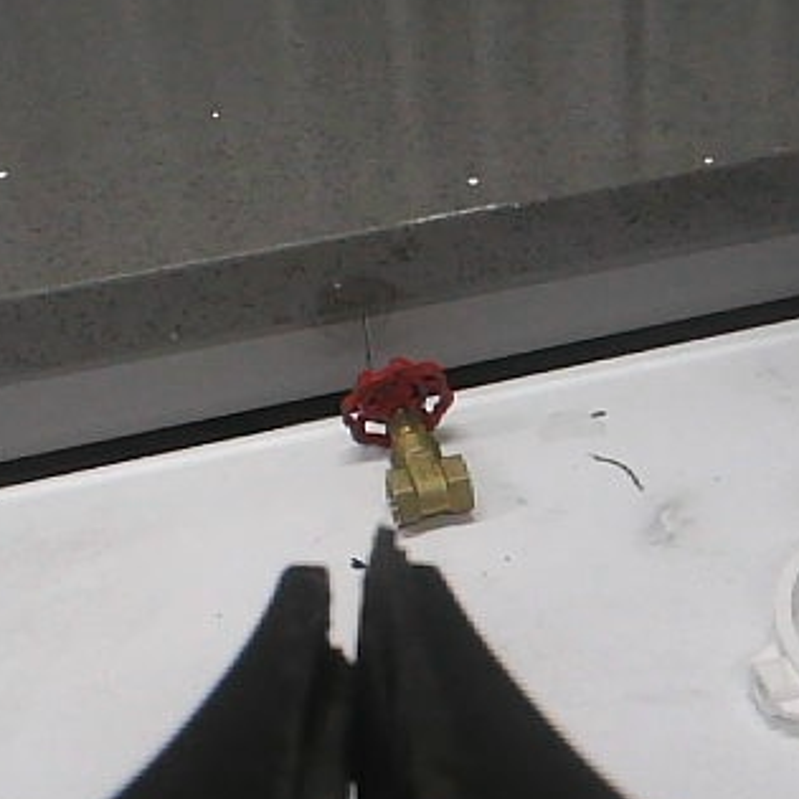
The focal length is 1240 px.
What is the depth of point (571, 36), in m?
0.77
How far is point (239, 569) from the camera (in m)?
0.52
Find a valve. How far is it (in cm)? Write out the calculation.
Position in the image: (396, 402)
Edges: (389, 365), (421, 519)
Span in the image = sqrt((421 - 389)^2 + (519 - 365)^2) = 157 px
Real span: about 7.2 cm
Distance = focal length * real span / span in the image = 1240 * 7.2 / 157 = 56.9 cm
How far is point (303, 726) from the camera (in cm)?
8.9
